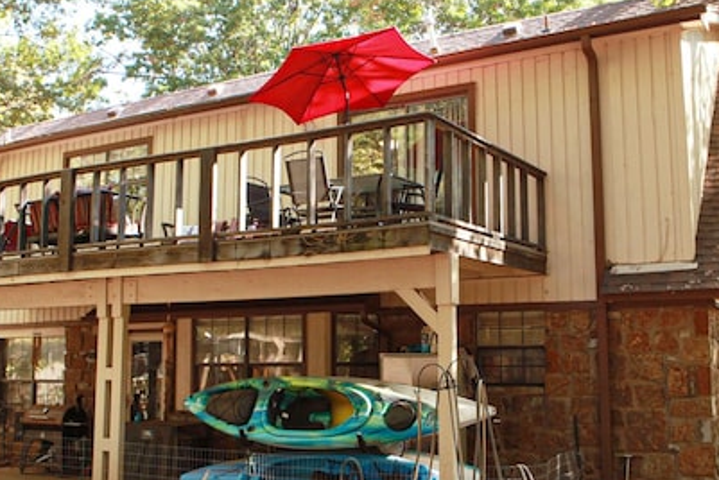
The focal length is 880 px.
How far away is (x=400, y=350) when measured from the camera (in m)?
10.7

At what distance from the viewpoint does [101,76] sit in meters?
27.6

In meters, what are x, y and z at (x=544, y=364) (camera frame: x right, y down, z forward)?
(2.05, 1.39, 9.94)

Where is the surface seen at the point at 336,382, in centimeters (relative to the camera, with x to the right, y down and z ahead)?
(-24, 143, 891)

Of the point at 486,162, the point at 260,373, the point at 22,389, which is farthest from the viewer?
the point at 22,389

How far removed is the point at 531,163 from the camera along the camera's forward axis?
33.5 feet

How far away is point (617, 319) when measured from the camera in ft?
31.3

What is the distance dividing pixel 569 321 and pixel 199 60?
21518mm

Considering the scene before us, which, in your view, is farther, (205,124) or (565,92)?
(205,124)

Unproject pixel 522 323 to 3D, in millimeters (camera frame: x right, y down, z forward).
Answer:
(1856, 948, 10161)

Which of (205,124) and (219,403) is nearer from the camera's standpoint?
(219,403)

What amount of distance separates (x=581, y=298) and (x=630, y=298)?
0.55 metres

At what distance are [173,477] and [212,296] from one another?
3.27 metres

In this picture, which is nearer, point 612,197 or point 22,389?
point 612,197

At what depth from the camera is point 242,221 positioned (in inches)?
341

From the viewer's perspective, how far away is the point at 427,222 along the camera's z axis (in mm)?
7465

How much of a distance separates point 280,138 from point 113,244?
2.53m

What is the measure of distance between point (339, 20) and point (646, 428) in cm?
2113

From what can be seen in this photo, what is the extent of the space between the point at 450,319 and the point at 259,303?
14.7 ft

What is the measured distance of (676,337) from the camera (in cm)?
924

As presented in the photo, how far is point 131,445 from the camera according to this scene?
36.3ft

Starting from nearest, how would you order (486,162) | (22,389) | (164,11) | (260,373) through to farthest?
(486,162) → (260,373) → (22,389) → (164,11)

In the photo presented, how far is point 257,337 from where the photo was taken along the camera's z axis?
39.3 feet
